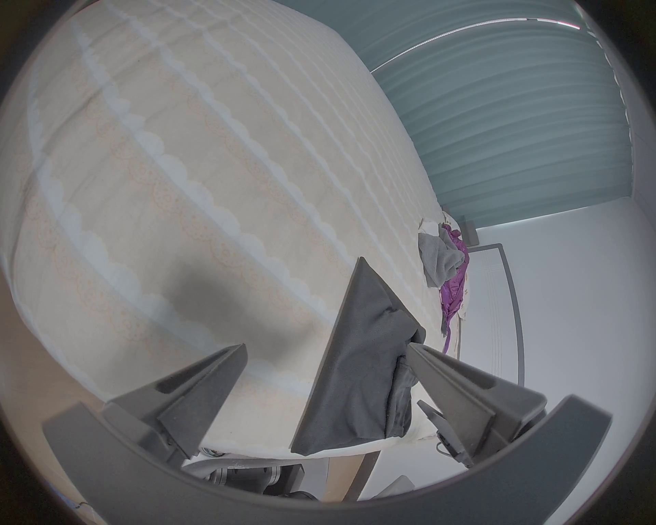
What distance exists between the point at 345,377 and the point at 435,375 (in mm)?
138

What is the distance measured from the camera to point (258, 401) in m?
0.112

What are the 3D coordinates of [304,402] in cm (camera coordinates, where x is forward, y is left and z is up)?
(14.1, 2.2, -13.3)

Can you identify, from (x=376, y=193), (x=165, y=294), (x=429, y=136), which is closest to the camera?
(x=165, y=294)

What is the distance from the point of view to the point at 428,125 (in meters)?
1.035

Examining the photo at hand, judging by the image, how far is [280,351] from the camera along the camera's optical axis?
0.136 m

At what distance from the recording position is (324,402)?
14.7 cm

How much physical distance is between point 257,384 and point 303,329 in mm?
62

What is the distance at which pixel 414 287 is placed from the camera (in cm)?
39.6

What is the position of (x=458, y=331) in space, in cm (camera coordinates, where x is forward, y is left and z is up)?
(97.9, -88.1, -46.3)

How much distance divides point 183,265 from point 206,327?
4.3cm

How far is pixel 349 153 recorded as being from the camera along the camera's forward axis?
27.3 centimetres

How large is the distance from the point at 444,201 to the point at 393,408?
1.822 m

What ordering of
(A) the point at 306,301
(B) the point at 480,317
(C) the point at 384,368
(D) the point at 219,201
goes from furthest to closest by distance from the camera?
(B) the point at 480,317, (C) the point at 384,368, (A) the point at 306,301, (D) the point at 219,201

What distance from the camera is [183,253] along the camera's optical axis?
0.096 m

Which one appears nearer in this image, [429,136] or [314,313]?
[314,313]

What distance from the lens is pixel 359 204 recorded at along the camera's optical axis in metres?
0.266

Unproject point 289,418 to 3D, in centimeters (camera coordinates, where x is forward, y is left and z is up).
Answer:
(12.6, 3.4, -14.0)

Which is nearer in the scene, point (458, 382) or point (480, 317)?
point (458, 382)

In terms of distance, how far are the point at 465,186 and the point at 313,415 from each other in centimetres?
187.0

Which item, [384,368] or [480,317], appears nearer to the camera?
[384,368]

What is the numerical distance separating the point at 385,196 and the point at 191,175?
1.122ft

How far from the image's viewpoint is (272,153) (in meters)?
0.160
